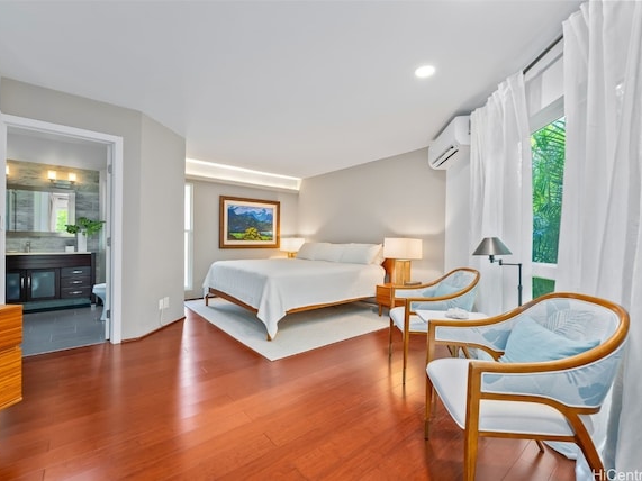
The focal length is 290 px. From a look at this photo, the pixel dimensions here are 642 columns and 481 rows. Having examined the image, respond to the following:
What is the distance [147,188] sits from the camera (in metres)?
3.32

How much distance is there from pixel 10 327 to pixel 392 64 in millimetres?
2989

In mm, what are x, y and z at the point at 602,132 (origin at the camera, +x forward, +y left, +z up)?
(1458, -1460, 564)

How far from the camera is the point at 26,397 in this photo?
2050 mm

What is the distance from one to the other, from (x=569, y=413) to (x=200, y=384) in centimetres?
228

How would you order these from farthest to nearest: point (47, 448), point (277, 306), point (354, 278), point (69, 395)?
1. point (354, 278)
2. point (277, 306)
3. point (69, 395)
4. point (47, 448)

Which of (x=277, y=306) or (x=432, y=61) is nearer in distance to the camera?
(x=432, y=61)

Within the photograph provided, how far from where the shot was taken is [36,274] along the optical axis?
4.32m

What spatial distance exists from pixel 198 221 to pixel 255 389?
4055 mm

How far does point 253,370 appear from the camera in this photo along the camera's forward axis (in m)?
2.51

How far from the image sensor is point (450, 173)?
3.82 metres

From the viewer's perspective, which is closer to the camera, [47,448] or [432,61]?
[47,448]

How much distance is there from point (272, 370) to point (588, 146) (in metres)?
2.67

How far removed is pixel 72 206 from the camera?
16.1ft

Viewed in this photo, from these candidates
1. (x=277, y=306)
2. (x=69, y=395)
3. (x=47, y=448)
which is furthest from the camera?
(x=277, y=306)

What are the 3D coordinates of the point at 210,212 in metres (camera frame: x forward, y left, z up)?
(5.63, 2.15, 0.54)

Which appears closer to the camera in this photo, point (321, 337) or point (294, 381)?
point (294, 381)

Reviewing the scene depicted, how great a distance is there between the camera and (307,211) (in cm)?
661

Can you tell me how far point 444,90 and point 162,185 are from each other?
131 inches

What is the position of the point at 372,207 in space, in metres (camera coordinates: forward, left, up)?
(5.17, -0.95, 0.61)

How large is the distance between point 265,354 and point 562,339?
2.36 meters

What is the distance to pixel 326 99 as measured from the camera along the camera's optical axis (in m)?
2.84

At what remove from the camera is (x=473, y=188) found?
9.79 feet
